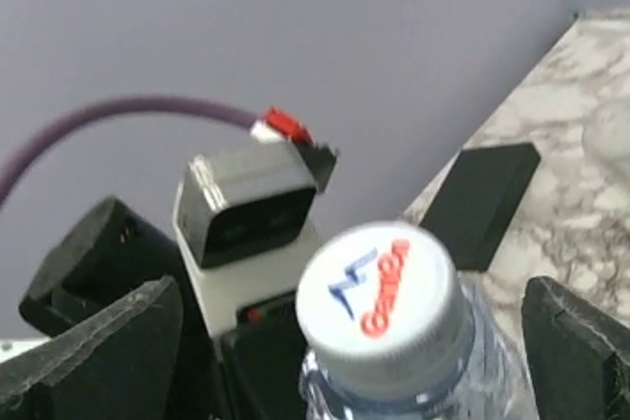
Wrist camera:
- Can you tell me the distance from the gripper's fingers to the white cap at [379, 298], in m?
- The Euclidean distance from the gripper fingertips to the white cap at [379, 298] is 0.007 meters.
